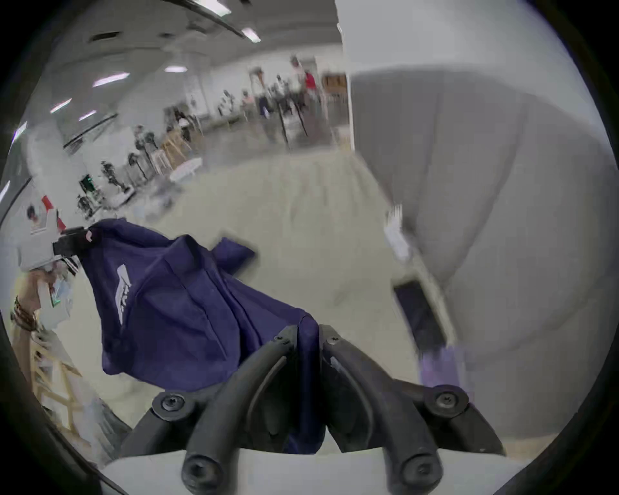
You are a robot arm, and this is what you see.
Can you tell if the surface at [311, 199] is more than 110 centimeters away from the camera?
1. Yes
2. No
2

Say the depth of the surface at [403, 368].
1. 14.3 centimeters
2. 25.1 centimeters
2

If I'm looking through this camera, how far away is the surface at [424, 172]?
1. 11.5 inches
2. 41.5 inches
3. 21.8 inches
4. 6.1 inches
1

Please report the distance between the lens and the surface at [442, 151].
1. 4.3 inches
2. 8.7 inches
2

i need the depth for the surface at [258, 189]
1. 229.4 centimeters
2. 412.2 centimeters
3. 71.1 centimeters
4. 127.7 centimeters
3

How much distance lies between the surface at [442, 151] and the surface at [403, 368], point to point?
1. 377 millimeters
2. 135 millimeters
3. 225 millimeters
1

